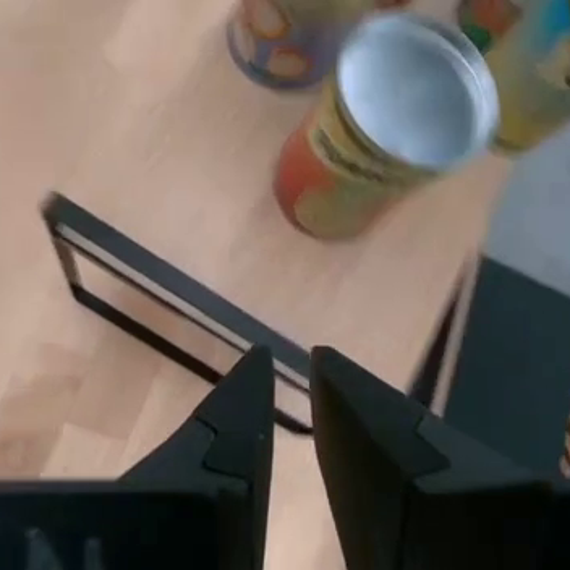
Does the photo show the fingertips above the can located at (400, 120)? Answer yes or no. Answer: No.
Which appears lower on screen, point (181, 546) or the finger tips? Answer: In the frame, point (181, 546) appears lower than the finger tips.
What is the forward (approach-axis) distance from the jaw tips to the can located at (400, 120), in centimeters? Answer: That'd be 12.0 centimeters.
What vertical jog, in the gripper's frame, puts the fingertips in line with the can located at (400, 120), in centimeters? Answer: Go 4.6 centimeters up.
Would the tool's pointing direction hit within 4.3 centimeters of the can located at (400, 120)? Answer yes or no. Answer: no
